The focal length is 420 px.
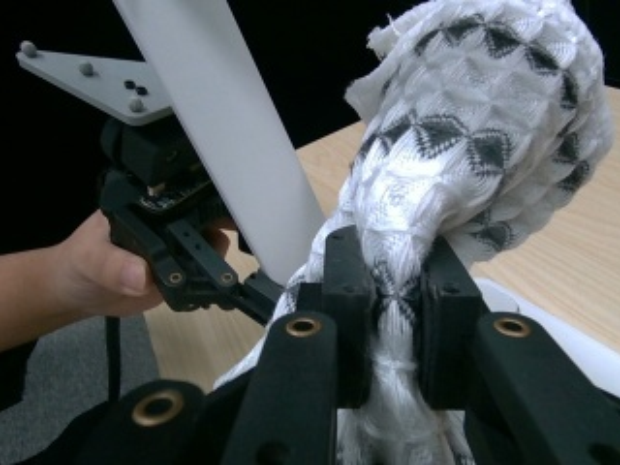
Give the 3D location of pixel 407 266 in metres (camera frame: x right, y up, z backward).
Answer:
(0.020, -0.007, -0.084)

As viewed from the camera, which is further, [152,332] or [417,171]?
[152,332]

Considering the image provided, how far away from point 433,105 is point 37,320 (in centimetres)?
28.8

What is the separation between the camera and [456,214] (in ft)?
0.293

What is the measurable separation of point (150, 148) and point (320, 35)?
3.822ft

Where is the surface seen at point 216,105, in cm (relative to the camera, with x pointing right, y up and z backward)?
(-3.6, 4.9, -16.7)

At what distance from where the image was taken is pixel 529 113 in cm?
8.2

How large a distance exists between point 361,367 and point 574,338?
9.12 inches

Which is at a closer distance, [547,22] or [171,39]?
[547,22]

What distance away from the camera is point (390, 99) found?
9.4 cm

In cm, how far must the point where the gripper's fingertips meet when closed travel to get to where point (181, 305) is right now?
12.0

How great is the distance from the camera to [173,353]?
0.344 meters

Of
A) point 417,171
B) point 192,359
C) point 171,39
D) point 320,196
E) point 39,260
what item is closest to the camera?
point 417,171

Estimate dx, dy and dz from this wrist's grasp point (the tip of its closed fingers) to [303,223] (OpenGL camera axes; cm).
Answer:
(-2.1, 1.3, -8.5)

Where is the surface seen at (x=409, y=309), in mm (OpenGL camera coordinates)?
(20, -15, -82)

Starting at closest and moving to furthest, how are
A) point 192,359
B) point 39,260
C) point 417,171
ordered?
1. point 417,171
2. point 39,260
3. point 192,359

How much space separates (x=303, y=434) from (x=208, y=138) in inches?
5.41

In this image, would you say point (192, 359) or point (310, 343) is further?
point (192, 359)

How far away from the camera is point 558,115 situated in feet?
0.274

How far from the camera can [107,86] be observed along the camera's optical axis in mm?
186

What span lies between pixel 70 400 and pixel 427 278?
1.354 m

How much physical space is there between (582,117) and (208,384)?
295 millimetres

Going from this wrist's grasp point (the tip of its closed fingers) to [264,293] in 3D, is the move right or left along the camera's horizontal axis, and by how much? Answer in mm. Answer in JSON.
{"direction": "left", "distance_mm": 38}

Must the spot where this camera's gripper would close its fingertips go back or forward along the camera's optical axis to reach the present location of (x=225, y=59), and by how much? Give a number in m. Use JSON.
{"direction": "forward", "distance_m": 0.055}

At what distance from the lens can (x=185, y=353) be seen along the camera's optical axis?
0.341 m

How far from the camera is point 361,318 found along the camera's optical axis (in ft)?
0.253

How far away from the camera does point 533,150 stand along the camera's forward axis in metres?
0.085
